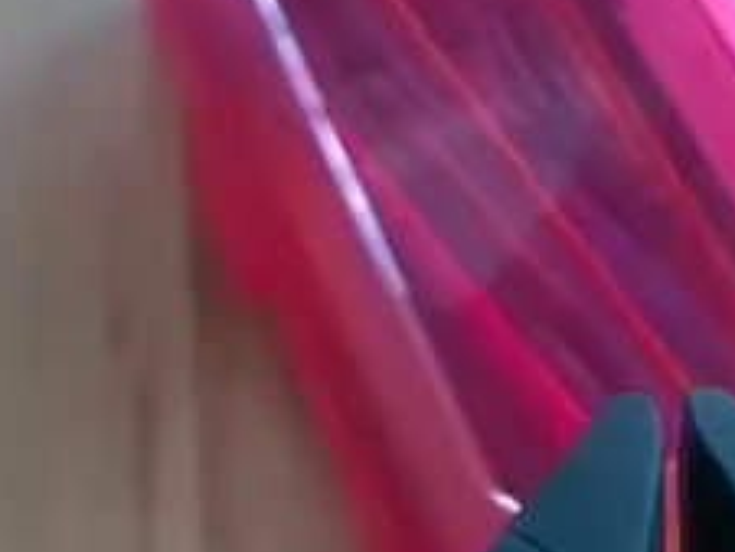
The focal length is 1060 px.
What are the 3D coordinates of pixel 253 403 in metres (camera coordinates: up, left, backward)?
(-0.029, 0.025, -0.252)

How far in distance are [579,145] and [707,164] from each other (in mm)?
34

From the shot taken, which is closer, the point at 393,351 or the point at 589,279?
the point at 393,351

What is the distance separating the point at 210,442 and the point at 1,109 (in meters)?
0.10

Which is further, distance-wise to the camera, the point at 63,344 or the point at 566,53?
the point at 566,53

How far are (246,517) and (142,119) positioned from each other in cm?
10.6

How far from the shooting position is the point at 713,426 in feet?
0.29

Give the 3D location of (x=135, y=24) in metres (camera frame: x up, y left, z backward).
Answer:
(0.067, 0.060, -0.294)

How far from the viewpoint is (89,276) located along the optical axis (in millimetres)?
263

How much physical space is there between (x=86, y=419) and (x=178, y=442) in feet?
0.07

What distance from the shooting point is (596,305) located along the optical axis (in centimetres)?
25.5

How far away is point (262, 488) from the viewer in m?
0.24

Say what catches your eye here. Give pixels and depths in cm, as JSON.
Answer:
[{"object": "box", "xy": [511, 155], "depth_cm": 27.2}]

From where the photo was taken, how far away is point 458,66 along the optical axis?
0.930 feet

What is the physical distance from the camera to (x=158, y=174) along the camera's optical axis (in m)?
0.28

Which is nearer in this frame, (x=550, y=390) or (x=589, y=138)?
(x=550, y=390)

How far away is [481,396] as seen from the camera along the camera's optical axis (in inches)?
9.57

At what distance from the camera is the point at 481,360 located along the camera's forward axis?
0.810ft
